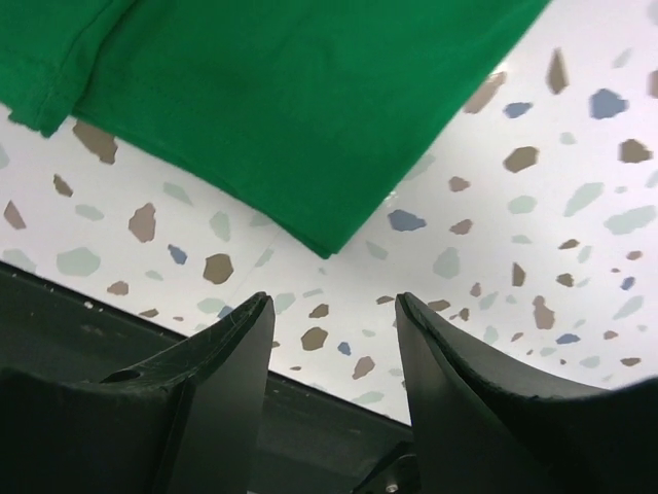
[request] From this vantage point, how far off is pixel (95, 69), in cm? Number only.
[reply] 14.3
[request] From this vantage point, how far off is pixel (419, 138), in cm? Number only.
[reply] 17.6
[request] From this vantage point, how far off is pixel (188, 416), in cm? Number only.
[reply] 6.7
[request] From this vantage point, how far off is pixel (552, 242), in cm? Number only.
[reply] 21.7
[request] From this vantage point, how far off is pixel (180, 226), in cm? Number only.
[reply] 19.0
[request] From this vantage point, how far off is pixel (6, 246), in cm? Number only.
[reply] 18.6
